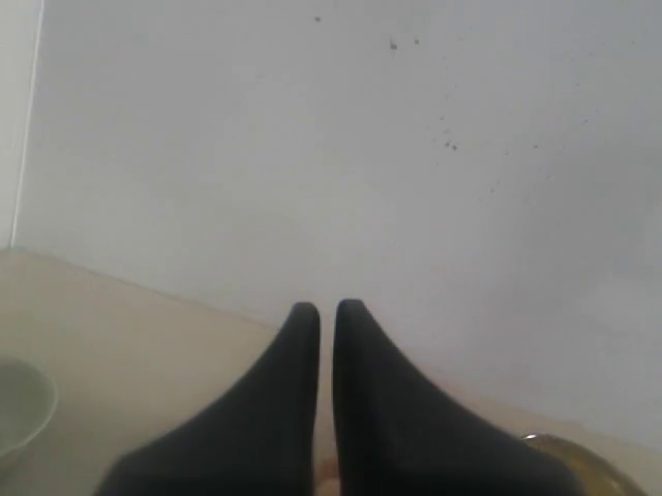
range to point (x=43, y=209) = 71 centimeters
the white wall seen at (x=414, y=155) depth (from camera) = 62 centimeters
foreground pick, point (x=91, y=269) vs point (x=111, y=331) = point (x=111, y=331)
